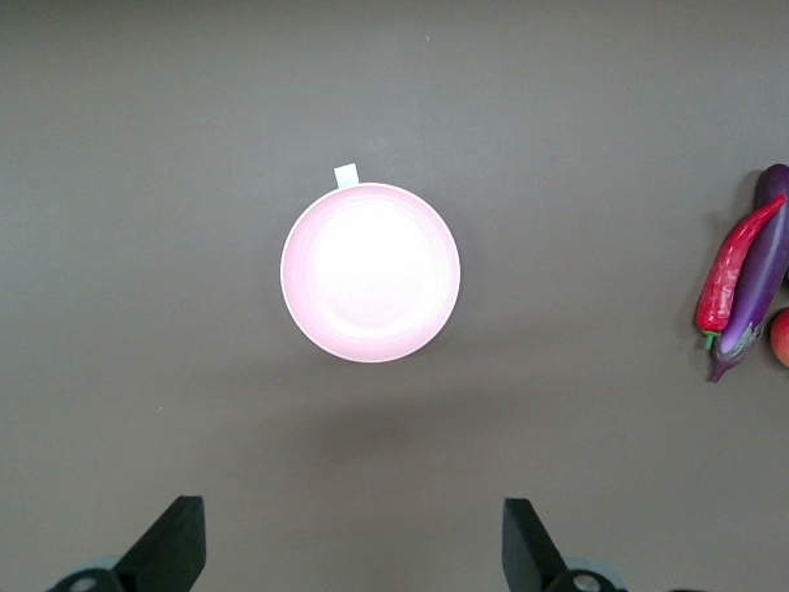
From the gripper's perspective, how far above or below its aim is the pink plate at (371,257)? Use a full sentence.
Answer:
The up/down move of the end effector in its own frame that lines it up with the pink plate is 95 millimeters up.
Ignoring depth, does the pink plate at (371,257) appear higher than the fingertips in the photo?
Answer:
Yes.
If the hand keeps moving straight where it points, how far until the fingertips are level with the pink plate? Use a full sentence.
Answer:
In the pointing direction, the distance still to close between the jaws and the pink plate is 421 millimeters.
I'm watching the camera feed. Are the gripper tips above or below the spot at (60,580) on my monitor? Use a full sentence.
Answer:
The gripper tips appear above the spot at (60,580) in the picture.
